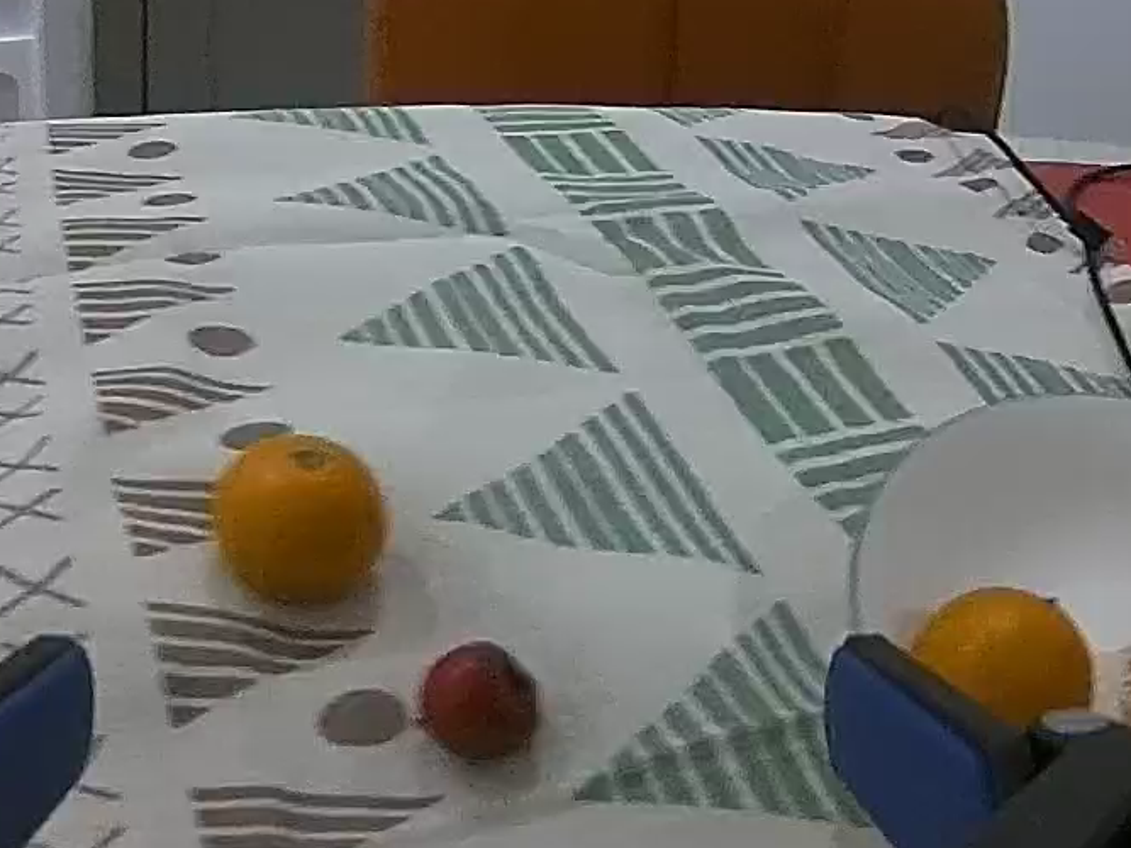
**What's farther from the viewpoint: the small red fruit or the plate?**
The plate

**Can you estimate how wide the larger orange at pixel column 302, row 502 actually is, in cm?**
About 3.8 centimetres

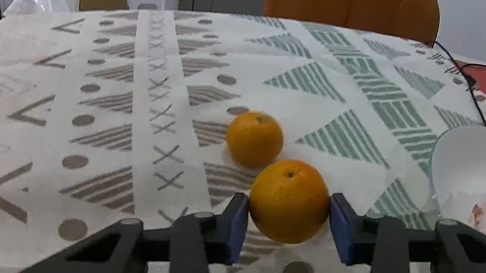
**Can you estimate how wide the large orange at pixel column 289, row 195 actually is, in cm?**
About 3.3 centimetres

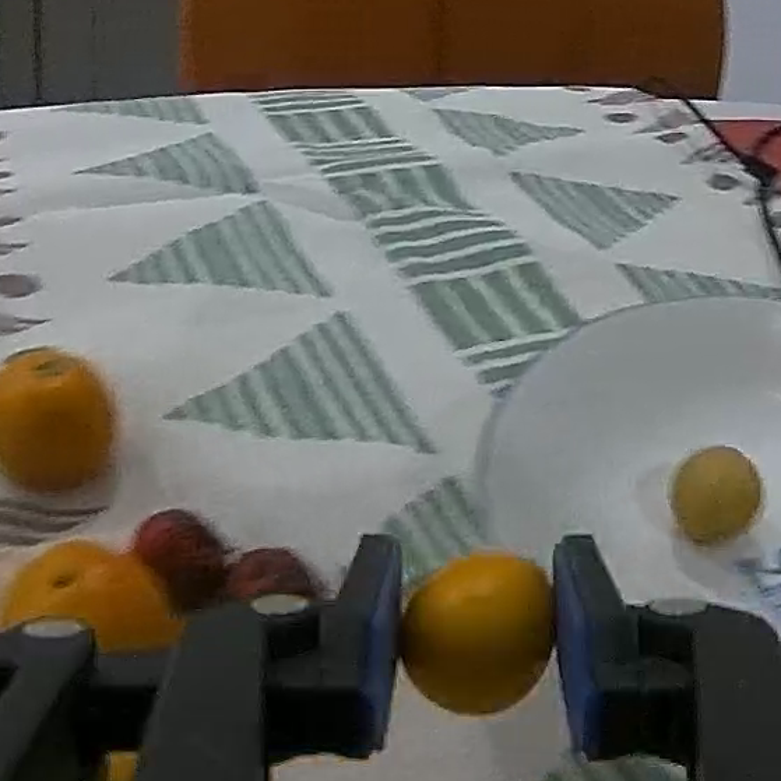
**Can you estimate how wide the green-yellow fruit at pixel column 713, row 488 actually is, in cm?**
About 2.6 centimetres

